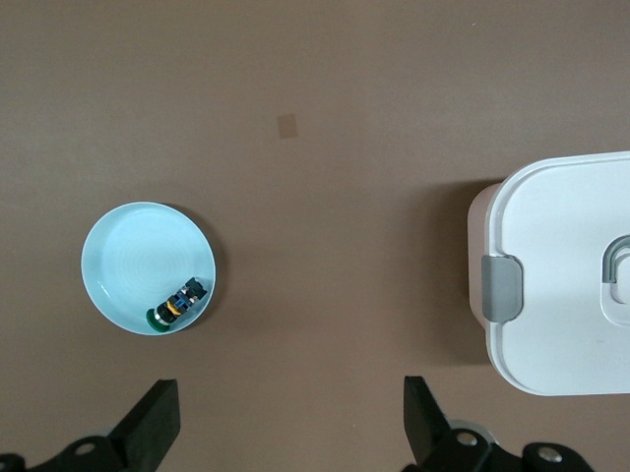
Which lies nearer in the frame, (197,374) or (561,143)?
(561,143)

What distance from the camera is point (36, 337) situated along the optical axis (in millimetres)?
555

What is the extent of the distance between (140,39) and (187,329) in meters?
0.396

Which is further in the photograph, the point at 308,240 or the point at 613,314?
the point at 308,240

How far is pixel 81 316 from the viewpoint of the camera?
54.8 centimetres

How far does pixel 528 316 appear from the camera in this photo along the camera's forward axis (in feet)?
1.196

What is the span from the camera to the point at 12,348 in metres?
0.559

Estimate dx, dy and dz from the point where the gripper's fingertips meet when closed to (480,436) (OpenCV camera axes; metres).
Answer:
(0.055, -0.009, -0.061)

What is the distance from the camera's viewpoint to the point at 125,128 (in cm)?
50.9

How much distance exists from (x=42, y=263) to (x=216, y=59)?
376 mm

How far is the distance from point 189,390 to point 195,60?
0.461 m

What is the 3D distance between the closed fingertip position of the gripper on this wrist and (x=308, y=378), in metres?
0.406

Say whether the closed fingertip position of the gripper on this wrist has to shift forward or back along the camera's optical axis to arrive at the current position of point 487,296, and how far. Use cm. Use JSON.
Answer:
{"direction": "forward", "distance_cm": 20.5}

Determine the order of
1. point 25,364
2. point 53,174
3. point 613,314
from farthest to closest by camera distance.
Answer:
point 25,364 → point 53,174 → point 613,314

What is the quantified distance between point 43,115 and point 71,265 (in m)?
0.207

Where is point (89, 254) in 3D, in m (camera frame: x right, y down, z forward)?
(-0.315, 0.019, 0.522)

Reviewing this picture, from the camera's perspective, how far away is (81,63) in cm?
50.0

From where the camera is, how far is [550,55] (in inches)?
18.83

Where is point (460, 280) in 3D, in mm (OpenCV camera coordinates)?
(194, 55, 521)

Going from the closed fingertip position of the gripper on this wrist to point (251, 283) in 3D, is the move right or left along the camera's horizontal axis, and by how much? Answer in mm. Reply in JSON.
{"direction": "left", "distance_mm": 82}

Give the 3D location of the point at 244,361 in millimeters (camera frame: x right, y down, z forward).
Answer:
(-106, 174, 547)

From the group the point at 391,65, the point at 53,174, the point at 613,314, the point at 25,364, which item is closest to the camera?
the point at 613,314

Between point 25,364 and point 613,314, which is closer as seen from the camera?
point 613,314

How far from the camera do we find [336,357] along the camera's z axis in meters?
0.541

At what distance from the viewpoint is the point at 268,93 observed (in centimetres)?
49.7

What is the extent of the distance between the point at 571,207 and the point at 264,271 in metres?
0.364

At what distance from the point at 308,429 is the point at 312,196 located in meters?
0.340
